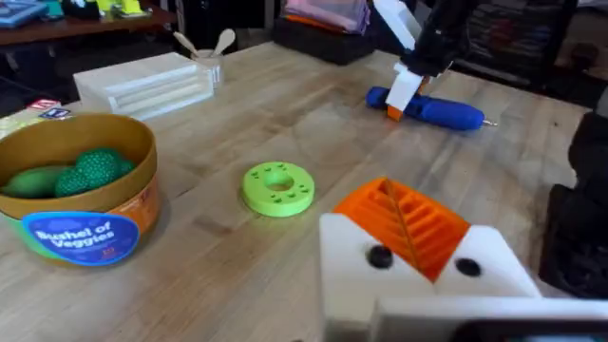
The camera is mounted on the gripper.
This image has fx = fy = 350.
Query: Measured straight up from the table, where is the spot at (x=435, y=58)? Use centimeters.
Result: 12.3 cm.
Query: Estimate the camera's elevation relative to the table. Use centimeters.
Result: 28.2 cm.
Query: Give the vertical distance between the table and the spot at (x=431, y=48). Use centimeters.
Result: 13.5 cm.
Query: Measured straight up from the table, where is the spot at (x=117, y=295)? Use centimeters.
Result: 0.0 cm.
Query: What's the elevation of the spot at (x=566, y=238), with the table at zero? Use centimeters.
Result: 1.9 cm.
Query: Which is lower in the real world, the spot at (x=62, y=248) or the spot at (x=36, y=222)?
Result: The spot at (x=62, y=248).
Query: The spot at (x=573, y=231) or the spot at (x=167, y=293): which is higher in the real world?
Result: The spot at (x=573, y=231).
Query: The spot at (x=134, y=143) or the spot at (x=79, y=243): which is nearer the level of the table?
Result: The spot at (x=79, y=243).
